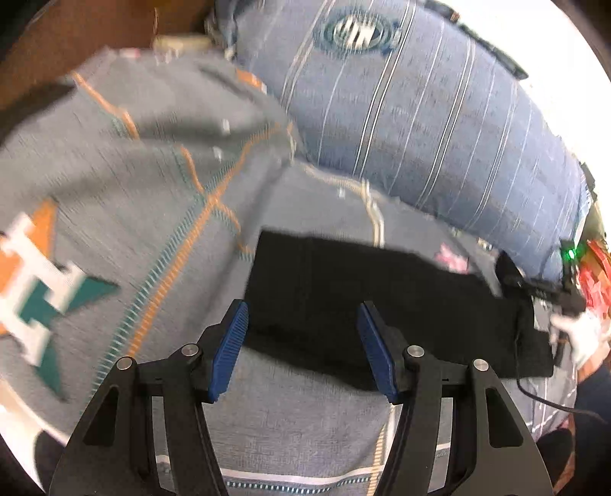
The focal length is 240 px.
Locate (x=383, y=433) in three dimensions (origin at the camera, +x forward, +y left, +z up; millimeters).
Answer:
(149, -69, -157)

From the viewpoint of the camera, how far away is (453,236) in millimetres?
415

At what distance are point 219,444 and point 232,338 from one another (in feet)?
0.355

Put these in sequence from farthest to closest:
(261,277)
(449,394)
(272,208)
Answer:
1. (272,208)
2. (261,277)
3. (449,394)

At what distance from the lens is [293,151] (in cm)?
37.4

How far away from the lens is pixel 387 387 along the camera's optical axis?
67 mm

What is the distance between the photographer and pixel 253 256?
0.245 meters

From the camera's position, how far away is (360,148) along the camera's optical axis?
0.399 metres

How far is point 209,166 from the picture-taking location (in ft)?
0.643

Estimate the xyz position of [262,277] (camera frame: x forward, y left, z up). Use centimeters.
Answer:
(22.6, 3.8, -2.6)

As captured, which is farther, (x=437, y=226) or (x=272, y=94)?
(x=437, y=226)

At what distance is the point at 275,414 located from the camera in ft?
0.475

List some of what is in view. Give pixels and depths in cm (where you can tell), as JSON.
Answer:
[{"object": "black pants", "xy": [382, 305]}, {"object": "grey patterned bedsheet", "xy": [153, 191], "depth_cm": 14.6}, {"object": "blue pillow", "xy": [420, 115], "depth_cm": 35.4}]

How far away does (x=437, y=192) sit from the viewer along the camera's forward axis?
0.427m

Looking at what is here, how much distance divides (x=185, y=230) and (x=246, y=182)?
11.1cm

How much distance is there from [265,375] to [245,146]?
24.3 centimetres

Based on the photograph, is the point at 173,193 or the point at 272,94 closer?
the point at 173,193

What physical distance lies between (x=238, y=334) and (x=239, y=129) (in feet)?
0.711
